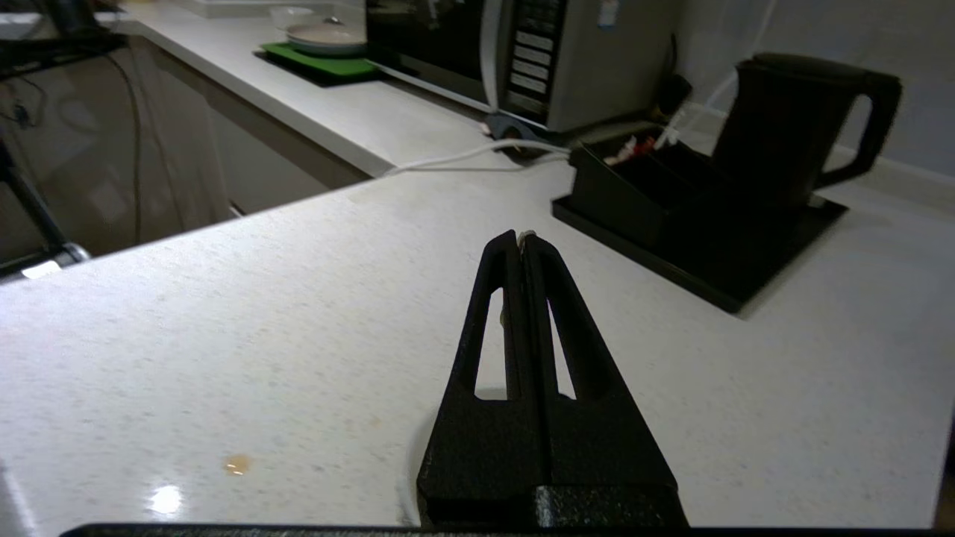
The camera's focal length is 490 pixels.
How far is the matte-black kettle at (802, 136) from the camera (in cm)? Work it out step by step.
Physical size ≈ 17.3 cm
Edge pixels: (783, 207), (824, 60)
Apparent size = √((824 − 783)² + (207 − 60)²) = 153 px
Distance from the camera = focal length × physical size ÷ apparent size = 490 × 17.3 ÷ 153 = 55.4 cm
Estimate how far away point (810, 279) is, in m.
0.54
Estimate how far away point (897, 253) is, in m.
0.61
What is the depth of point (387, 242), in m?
0.51
